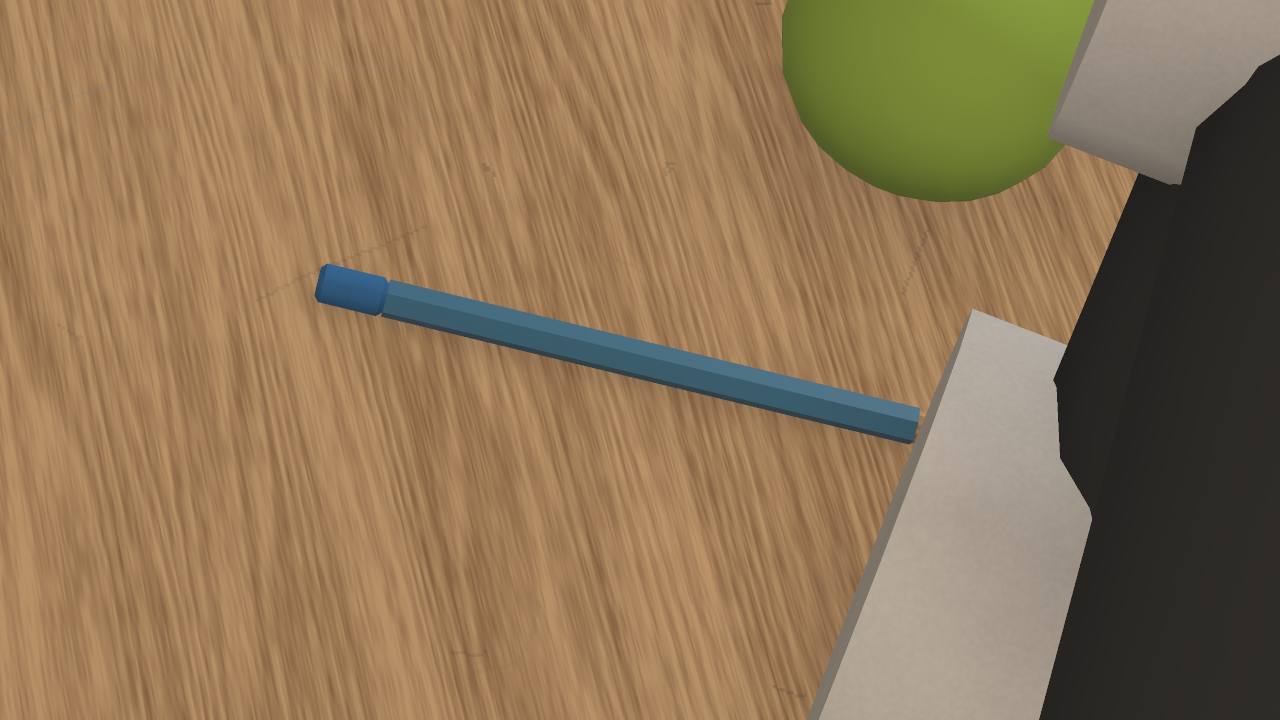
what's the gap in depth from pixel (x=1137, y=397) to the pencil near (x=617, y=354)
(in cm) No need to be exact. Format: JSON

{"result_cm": 36}

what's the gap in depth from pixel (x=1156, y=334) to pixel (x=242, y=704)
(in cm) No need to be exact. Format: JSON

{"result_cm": 29}

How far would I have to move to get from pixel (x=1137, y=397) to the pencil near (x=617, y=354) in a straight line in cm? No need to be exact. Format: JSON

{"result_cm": 37}

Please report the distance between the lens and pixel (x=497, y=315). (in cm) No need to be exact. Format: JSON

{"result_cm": 88}

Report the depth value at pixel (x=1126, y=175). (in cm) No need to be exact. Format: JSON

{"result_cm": 96}

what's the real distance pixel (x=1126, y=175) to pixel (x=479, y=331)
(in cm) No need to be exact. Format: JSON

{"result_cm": 16}

